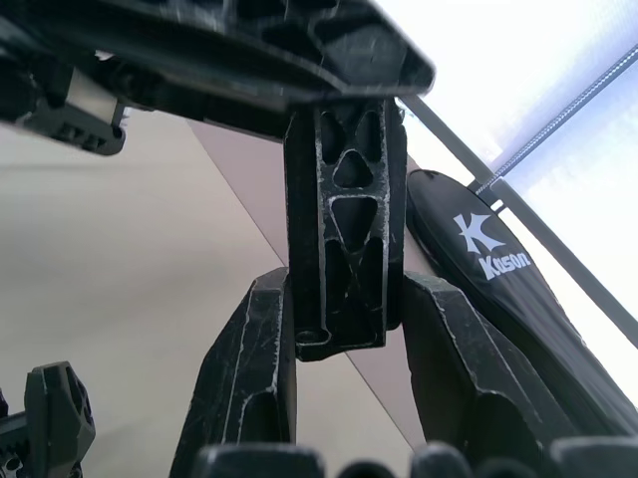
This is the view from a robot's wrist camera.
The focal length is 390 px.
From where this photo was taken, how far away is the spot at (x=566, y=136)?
I'd say 67.8 cm.
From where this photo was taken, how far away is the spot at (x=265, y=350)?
I'd say 6.5 cm.
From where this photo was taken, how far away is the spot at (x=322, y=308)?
I'd say 9.1 cm.
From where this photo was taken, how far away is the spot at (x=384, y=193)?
I'd say 8.7 cm.
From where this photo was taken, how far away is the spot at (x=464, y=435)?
I'd say 6.3 cm.
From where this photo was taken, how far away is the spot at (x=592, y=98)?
I'd say 65.0 cm.
